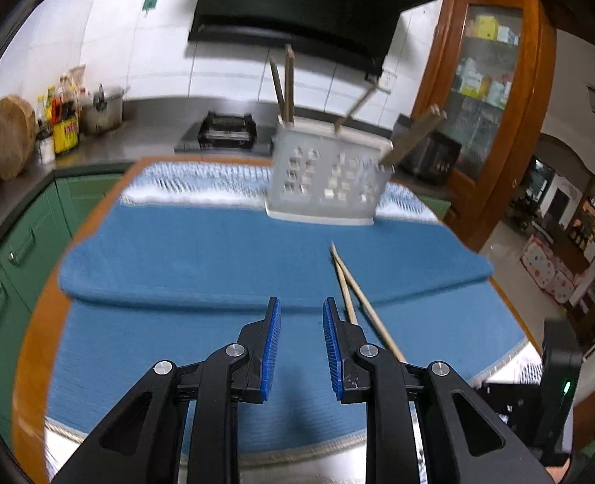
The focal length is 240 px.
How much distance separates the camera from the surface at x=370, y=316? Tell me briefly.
In camera coordinates, the surface at x=370, y=316 has a depth of 25.3 cm.
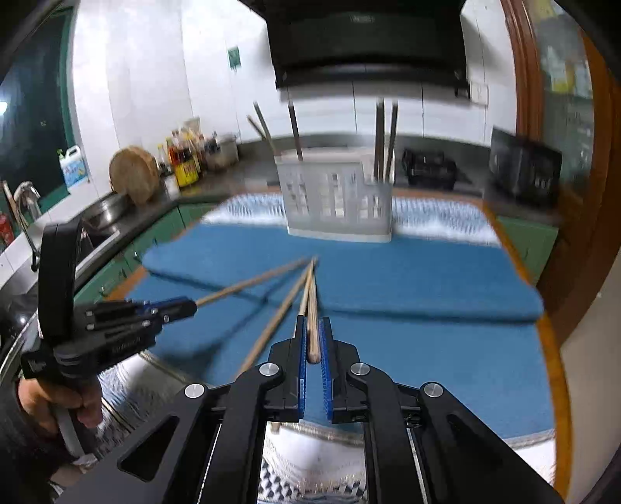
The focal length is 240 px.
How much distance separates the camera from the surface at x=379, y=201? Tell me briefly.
In camera coordinates, the surface at x=379, y=201 has a depth of 35.6 cm.
